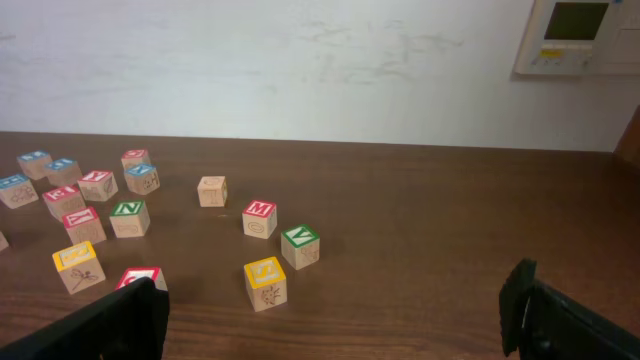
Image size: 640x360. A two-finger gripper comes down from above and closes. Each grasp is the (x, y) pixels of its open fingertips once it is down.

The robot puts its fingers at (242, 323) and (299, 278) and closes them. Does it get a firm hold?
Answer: Yes

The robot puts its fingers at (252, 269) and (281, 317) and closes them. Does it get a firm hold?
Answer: Yes

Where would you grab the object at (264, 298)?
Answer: [[237, 300], [292, 282]]

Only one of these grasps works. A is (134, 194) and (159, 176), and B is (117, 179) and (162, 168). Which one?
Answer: A

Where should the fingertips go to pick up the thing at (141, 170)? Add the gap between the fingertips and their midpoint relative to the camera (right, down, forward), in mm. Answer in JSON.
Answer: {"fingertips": [[119, 189], [166, 179]], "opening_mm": 60, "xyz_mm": [-245, 7, 457]}

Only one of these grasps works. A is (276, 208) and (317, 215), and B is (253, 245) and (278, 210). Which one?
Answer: B

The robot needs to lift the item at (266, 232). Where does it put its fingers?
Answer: [[241, 220], [282, 230]]

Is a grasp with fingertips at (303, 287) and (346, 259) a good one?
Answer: No

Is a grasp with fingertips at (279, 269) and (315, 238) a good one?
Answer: Yes

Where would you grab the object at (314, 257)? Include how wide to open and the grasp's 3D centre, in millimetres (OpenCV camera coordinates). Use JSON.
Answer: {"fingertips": [[261, 254], [337, 249]], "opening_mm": 81, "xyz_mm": [-18, 77, 347]}

